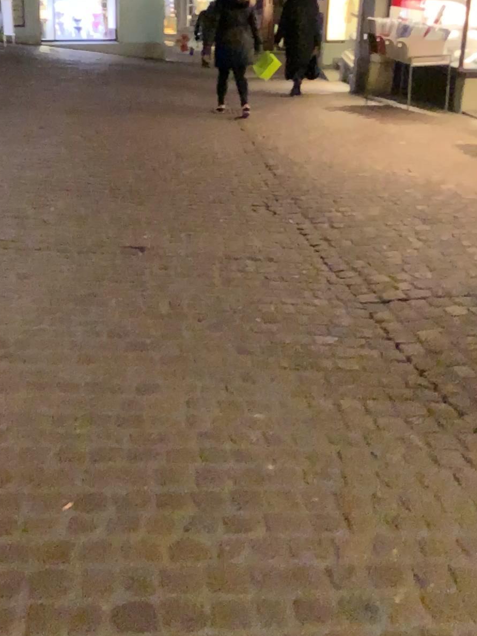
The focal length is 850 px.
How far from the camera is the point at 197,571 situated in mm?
2008

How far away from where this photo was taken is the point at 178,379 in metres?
2.92

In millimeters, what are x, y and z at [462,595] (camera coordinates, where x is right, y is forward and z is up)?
(504, 2008, -622)

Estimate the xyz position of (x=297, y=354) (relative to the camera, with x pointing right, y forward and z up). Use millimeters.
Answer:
(221, 3202, -135)

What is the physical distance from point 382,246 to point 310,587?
2778 mm

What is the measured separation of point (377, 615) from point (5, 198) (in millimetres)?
3539

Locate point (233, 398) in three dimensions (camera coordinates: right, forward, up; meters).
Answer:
(-0.02, 2.83, -0.26)

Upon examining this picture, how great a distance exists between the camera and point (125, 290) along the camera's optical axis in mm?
3641

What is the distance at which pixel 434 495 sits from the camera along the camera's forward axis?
2.39 meters

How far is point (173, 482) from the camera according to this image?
92.0 inches

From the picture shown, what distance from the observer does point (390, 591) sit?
6.55 ft

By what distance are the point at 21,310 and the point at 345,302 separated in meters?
1.39

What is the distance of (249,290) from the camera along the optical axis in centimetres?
378

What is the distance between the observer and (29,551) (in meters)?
2.01

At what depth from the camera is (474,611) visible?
1.96 m
